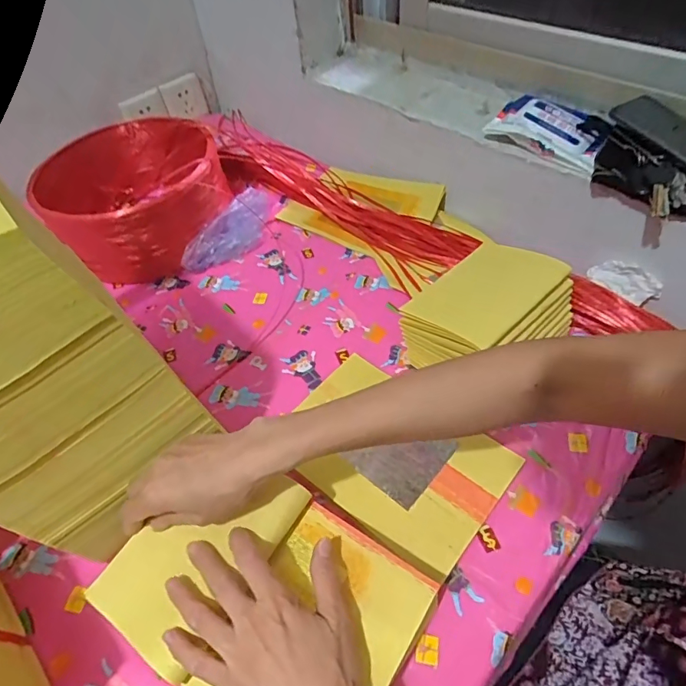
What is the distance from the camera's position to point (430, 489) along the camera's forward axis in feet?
1.50

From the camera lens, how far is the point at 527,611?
0.39 meters

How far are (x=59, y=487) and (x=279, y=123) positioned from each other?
83.7 centimetres

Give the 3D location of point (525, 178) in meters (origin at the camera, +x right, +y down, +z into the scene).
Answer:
(0.235, -0.212, 0.601)

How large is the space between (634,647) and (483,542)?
0.602 ft

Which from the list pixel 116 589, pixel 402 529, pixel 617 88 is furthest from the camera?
pixel 617 88

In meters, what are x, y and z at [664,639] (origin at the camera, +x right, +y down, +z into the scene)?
(0.285, 0.264, 0.411)

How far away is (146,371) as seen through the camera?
1.220ft

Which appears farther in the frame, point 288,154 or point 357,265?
point 288,154

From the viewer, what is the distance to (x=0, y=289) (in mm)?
285

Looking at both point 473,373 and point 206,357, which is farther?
point 206,357

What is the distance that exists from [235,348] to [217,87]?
2.400ft

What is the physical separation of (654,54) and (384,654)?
2.160 feet

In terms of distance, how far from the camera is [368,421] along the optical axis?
0.35 meters

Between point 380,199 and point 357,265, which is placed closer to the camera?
point 357,265

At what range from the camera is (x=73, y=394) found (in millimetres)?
345

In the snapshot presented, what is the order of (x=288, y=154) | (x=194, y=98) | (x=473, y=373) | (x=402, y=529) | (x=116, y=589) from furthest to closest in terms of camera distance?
(x=194, y=98)
(x=288, y=154)
(x=402, y=529)
(x=116, y=589)
(x=473, y=373)

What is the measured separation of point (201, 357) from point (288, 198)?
1.122 ft

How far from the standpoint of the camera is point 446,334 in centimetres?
47.6

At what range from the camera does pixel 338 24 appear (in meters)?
0.85

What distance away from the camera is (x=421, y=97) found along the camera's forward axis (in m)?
0.73

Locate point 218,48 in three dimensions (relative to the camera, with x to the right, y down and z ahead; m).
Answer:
(-0.257, -0.608, 0.976)

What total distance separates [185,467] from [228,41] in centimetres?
92.8
